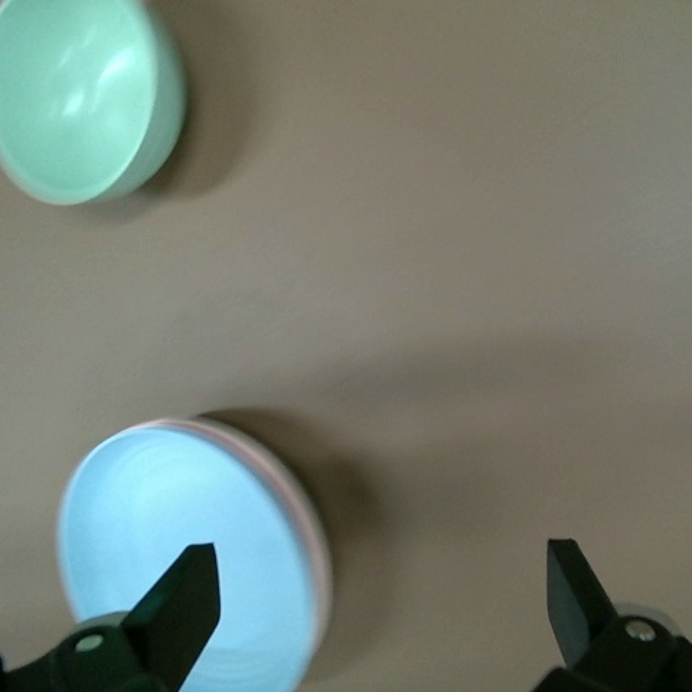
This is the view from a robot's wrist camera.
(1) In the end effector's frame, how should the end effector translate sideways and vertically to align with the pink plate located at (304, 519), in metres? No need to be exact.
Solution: Left by 0.06 metres, then down by 0.06 metres
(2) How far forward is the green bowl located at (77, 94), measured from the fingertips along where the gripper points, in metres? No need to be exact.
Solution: 0.21 metres
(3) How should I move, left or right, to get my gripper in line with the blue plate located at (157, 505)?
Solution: Left
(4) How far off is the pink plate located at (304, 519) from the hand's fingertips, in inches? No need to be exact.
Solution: 7 inches
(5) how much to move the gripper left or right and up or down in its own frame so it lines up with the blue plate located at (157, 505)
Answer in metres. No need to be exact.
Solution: Left by 0.16 metres, then down by 0.06 metres
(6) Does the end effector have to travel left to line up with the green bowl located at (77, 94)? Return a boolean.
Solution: True
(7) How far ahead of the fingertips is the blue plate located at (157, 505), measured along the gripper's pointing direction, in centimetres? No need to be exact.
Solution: 19 centimetres
